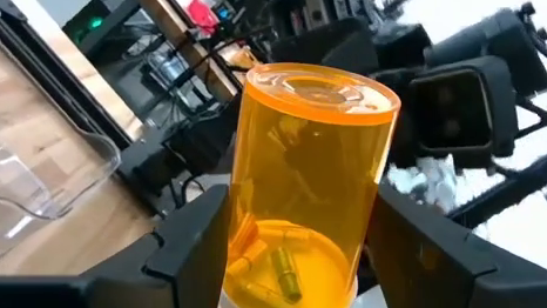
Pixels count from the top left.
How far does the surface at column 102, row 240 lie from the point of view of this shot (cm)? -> The depth is 49.8 cm.
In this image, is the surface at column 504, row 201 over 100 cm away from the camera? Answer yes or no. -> no
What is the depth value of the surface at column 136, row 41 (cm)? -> That's 223.9 cm.
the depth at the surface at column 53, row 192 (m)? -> 0.473 m or so.
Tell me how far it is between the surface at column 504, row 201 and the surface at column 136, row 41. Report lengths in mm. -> Roughly 2161 mm.
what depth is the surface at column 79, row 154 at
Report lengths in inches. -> The depth is 21.9 in.
